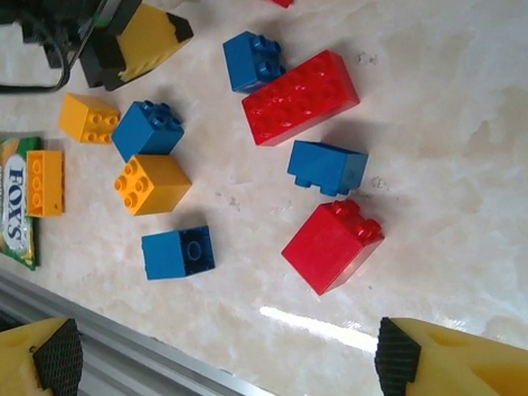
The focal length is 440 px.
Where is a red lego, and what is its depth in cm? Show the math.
Position in the image: (332, 244)
Opposite edges: (302, 275), (360, 212)
Size in the image = √((360 - 302)² + (275 - 212)²) = 86 px
Physical size ≈ 4.7 cm
Depth = focal length · physical size / size in the image = 440 · 4.7 / 86 = 24.0 cm
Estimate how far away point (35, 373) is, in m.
0.072
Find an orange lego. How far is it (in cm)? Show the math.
Position in the image: (45, 182)
Opposite edges: (45, 150), (45, 216)
Size in the image = 216 - 150 = 66 px
Physical size ≈ 6.3 cm
Depth = focal length · physical size / size in the image = 440 · 6.3 / 66 = 42.0 cm
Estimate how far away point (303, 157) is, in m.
0.238
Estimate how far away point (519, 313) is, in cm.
20.4
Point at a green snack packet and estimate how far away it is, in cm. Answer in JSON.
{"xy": [1, 197], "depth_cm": 46.4}
